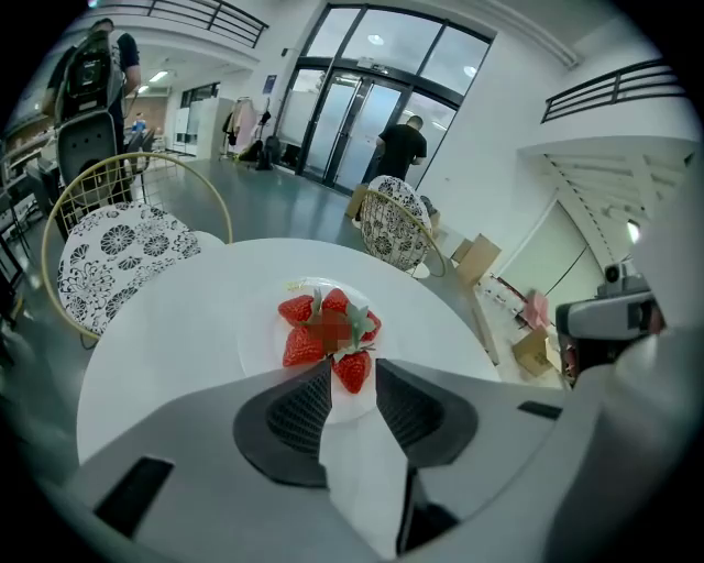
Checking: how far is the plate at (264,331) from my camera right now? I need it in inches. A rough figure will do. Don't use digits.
five inches

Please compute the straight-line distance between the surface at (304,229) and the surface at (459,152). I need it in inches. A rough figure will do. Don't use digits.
one hundred twelve inches

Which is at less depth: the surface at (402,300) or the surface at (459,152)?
the surface at (402,300)

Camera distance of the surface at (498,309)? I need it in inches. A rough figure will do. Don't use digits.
one hundred thirteen inches

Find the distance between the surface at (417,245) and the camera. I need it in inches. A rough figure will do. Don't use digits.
twenty-two inches

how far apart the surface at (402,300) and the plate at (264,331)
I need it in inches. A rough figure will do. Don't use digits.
eight inches

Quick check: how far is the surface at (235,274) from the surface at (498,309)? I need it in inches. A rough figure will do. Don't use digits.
one hundred sixty-seven inches

